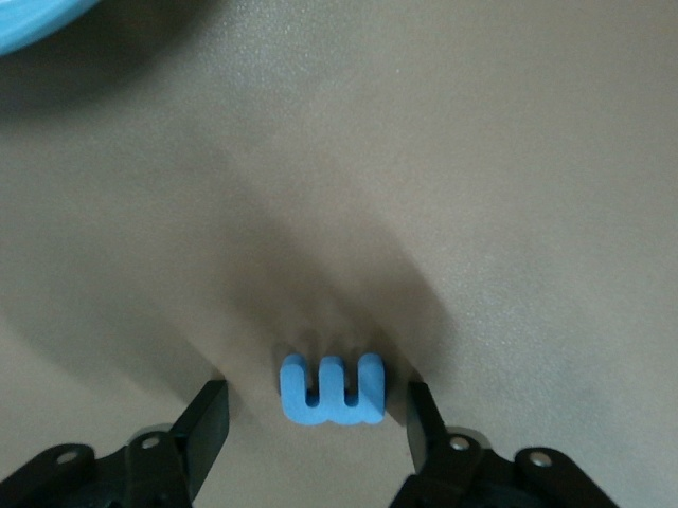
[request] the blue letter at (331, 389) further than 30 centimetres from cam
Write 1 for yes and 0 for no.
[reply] 0
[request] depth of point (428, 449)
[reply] 11.7 centimetres
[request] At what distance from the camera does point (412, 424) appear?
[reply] 13.9 centimetres
